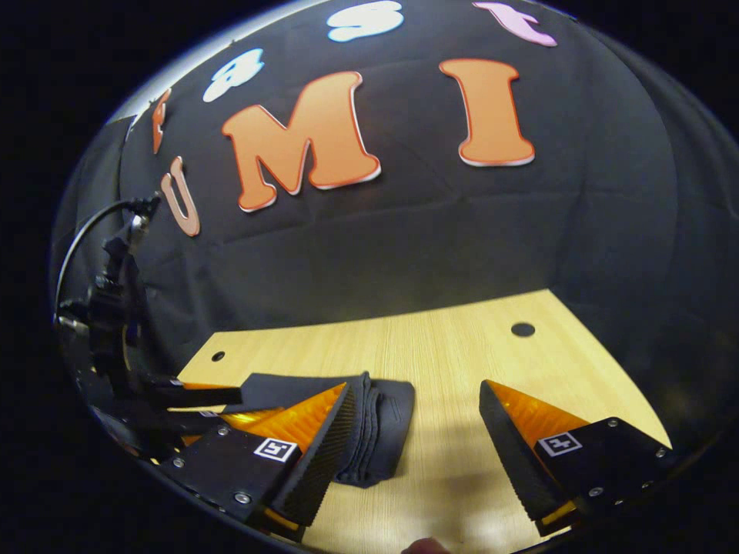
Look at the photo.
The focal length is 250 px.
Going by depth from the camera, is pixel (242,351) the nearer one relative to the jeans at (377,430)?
no

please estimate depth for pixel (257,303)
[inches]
27.3 inches

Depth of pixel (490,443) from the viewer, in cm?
24.2 centimeters

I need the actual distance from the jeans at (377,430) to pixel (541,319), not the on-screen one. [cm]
43.3 centimeters

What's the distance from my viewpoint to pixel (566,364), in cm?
31.8 centimeters

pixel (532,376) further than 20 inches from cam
no

